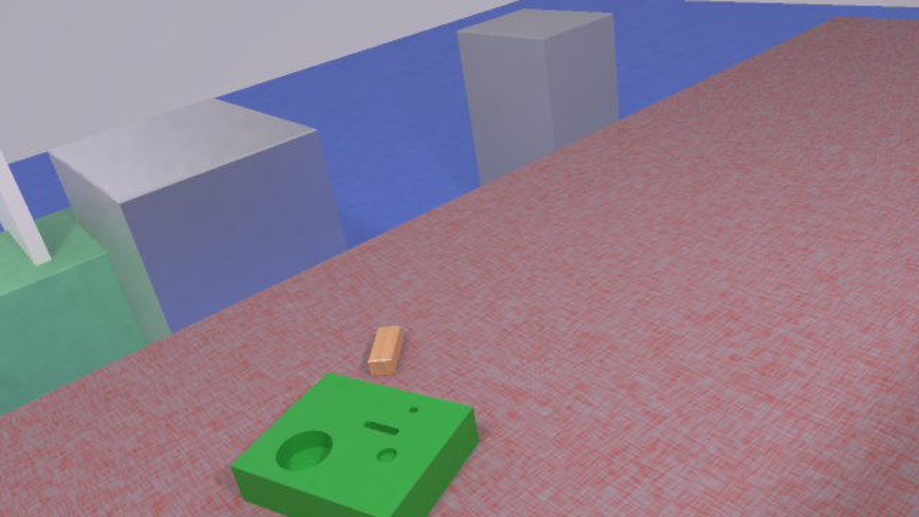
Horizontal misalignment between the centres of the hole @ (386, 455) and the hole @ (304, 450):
61 millimetres
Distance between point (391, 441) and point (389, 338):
153 millimetres
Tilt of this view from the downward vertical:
62 degrees
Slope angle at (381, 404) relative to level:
0 degrees
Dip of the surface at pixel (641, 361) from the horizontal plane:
0 degrees
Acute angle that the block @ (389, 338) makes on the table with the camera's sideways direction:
85 degrees
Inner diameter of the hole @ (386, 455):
14 millimetres
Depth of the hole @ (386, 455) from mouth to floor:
4 millimetres
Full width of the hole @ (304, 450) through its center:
40 millimetres
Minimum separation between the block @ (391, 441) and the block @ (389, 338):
39 millimetres
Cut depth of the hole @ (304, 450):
15 millimetres
